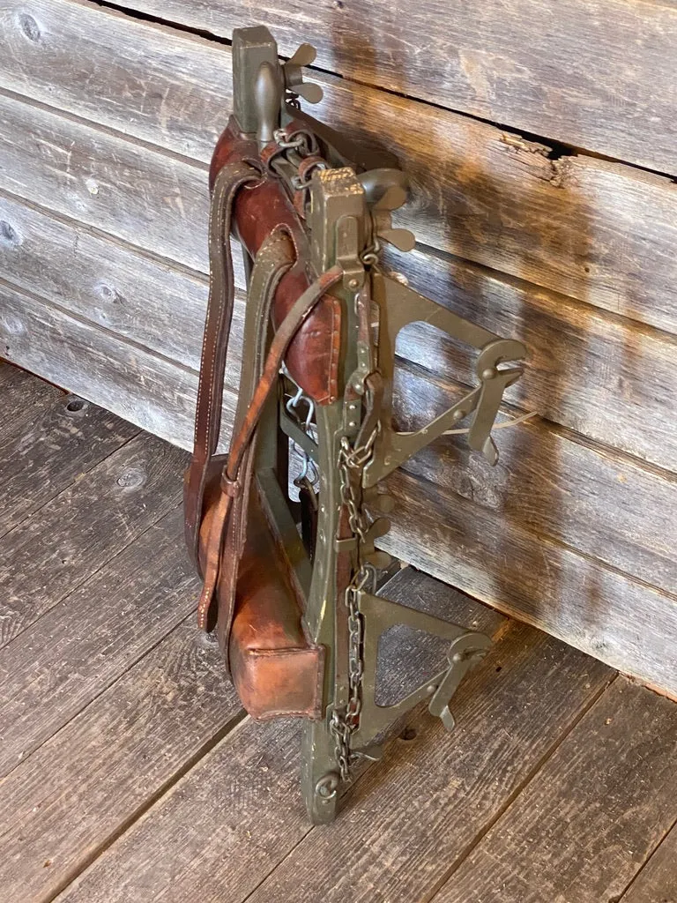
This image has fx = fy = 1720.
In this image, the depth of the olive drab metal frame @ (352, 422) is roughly 58.0 in.
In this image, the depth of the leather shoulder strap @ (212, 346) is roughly 64.1 in.
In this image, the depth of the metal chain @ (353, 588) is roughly 62.0 in.
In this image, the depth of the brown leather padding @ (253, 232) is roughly 59.6 in.
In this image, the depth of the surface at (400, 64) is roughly 61.9 in.
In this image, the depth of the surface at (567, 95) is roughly 58.3 in.
